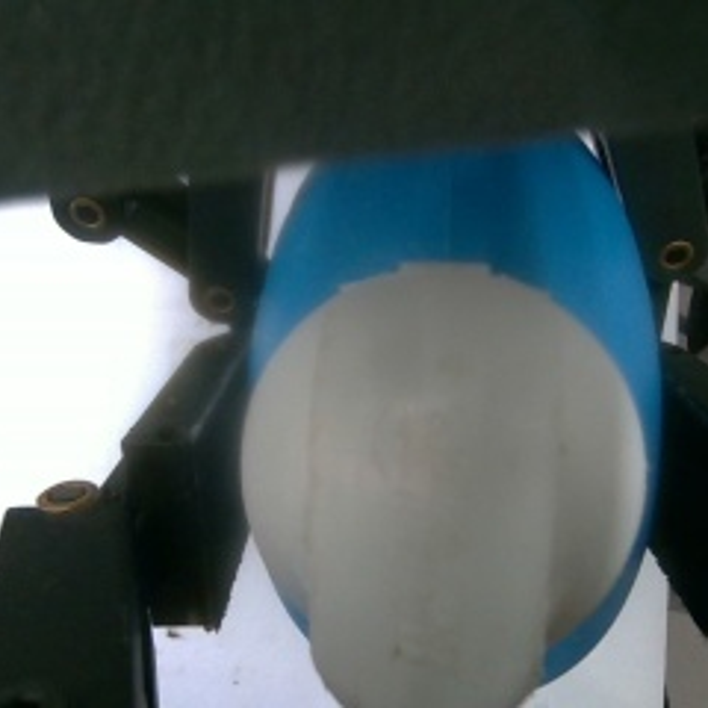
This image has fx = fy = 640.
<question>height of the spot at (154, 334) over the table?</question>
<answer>0.0 centimeters</answer>
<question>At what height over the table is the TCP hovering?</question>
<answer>22.5 centimeters</answer>
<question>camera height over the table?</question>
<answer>33.9 centimeters</answer>
